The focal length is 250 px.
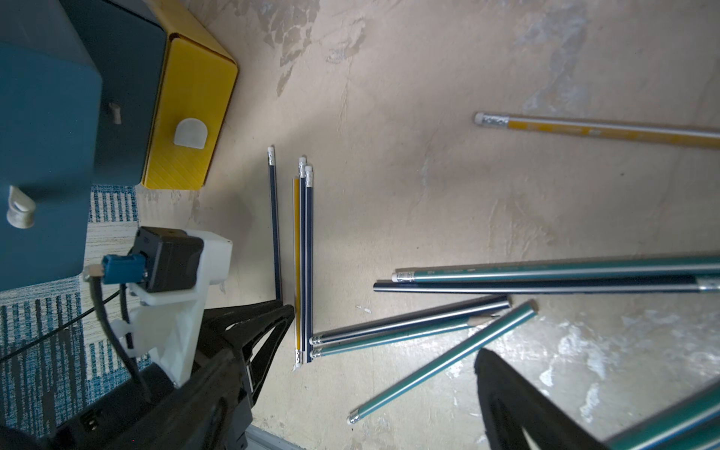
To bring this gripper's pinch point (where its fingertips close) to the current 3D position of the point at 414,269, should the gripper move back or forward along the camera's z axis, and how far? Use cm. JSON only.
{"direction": "forward", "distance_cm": 10.0}

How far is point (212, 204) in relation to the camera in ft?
1.249

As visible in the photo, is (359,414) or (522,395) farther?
(359,414)

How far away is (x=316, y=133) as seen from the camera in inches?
9.79

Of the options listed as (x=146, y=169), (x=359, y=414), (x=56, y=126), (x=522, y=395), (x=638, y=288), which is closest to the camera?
(x=522, y=395)

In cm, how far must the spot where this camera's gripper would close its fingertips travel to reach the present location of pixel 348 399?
17.8

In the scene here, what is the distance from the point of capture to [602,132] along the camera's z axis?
129mm

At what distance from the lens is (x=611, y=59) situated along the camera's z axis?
127mm

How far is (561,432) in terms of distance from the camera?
6.1 cm

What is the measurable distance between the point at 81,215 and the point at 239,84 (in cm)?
21.3

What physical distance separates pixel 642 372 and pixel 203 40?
0.447 metres

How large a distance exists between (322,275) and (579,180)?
205 mm

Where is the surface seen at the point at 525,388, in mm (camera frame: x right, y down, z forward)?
(50, 46, 74)

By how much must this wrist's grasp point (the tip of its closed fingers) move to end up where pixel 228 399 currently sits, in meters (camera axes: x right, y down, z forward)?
(-0.046, 0.008, -0.005)

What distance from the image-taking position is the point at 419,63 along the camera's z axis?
185 millimetres

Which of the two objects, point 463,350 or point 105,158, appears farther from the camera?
point 105,158

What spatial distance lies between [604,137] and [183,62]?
36.6 cm

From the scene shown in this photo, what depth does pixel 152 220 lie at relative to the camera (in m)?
0.548

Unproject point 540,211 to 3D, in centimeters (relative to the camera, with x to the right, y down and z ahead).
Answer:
(10.7, -0.6, 14.7)

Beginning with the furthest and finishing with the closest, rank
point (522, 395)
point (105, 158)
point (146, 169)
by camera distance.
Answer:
point (146, 169)
point (105, 158)
point (522, 395)

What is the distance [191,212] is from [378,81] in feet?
1.252

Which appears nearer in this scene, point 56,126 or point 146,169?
point 56,126

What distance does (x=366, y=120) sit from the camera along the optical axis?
0.701ft

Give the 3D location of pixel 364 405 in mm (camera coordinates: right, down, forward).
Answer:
(8, 152, 226)

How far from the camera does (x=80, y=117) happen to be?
16.0cm

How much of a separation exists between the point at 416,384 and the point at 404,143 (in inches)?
6.84

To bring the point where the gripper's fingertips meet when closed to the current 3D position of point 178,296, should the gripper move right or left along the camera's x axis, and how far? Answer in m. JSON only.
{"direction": "left", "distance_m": 0.108}
